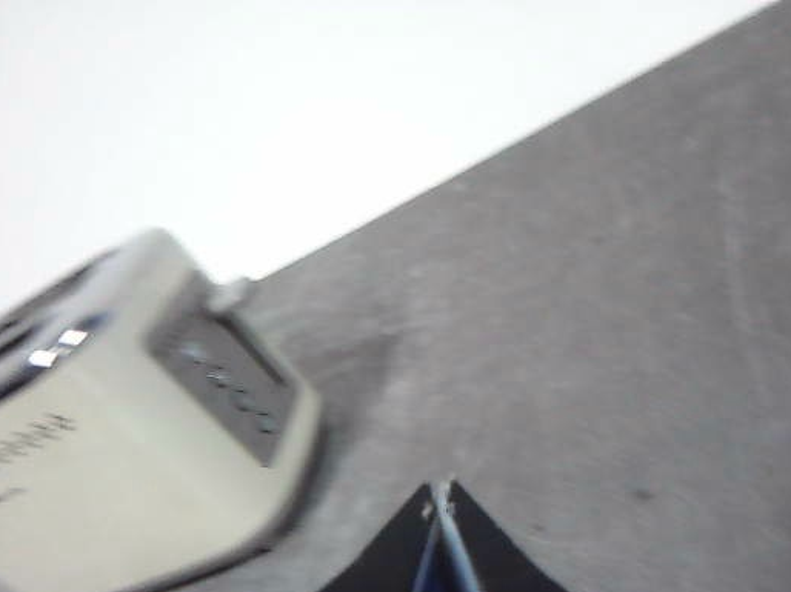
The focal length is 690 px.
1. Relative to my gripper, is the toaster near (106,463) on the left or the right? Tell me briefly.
It's left for the toaster near (106,463).
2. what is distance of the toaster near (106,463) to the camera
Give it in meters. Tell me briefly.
The depth is 0.385m.
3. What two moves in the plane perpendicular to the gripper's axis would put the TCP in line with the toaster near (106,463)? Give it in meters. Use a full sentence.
It's 0.184m to the left and 0.117m down in the gripper's frame.
